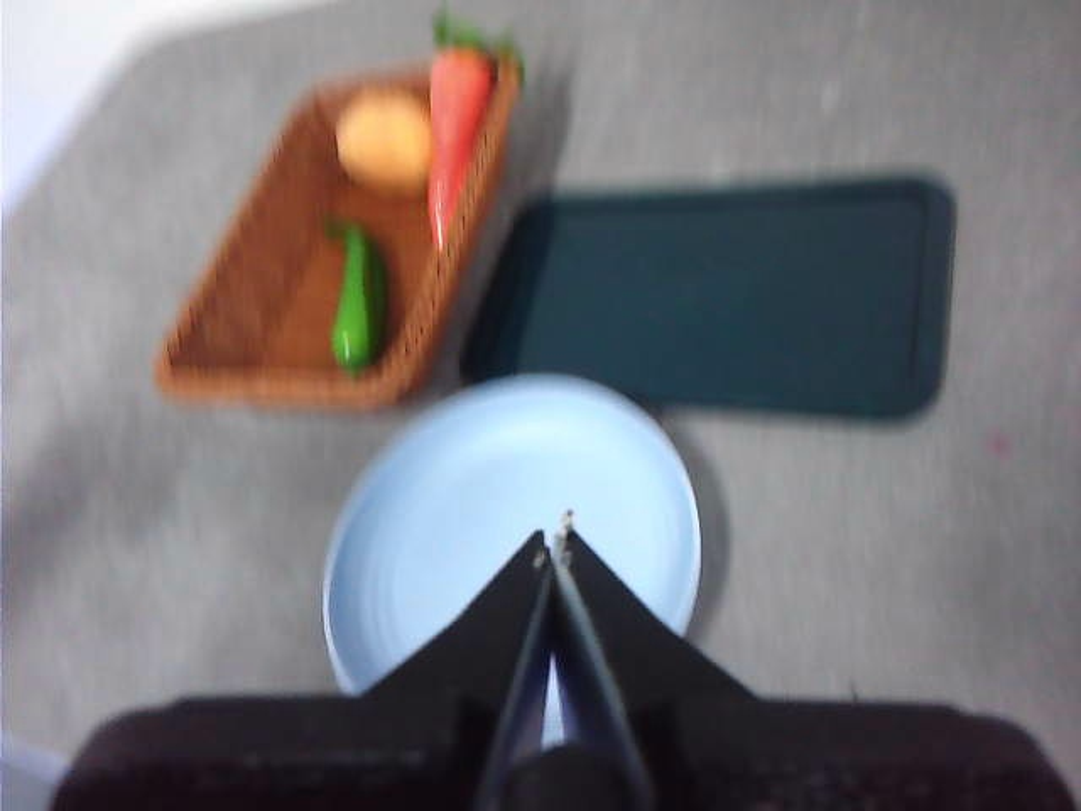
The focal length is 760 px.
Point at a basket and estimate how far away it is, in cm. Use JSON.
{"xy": [255, 362], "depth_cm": 53.1}
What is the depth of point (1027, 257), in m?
0.39
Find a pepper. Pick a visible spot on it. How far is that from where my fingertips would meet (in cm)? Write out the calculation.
Where the fingertips would meet: pixel (553, 549), depth ≈ 13.4 cm
Pepper: pixel (357, 303), depth ≈ 47.6 cm
Forward = object depth - fingertip depth = 47.6 - 13.4 = 34.2 cm
Right of the fingertips ≈ -12.3 cm
Down from the fingertips ≈ -8.8 cm
Total distance = √(forward² + right² + down²) = √(34.2² + (-12.3)² + (-8.8)²) = 37.4 cm
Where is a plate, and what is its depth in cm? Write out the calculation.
Pixel: (509, 490)
Edges: (326, 554), (693, 488)
Size in the image = √((693 - 326)² + (554 - 488)²) = 373 px
True size ≈ 19.6 cm
Distance from the camera = focal length · true size / size in the image = 760 · 19.6 / 373 = 39.9 cm
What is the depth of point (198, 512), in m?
0.49
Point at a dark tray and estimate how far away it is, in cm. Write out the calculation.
Pixel: (727, 296)
Edges: (494, 272), (949, 301)
Size in the image = √((949 - 494)² + (301 - 272)²) = 456 px
True size ≈ 26.6 cm
Distance from the camera = focal length · true size / size in the image = 760 · 26.6 / 456 = 44.3 cm
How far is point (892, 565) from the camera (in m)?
0.34
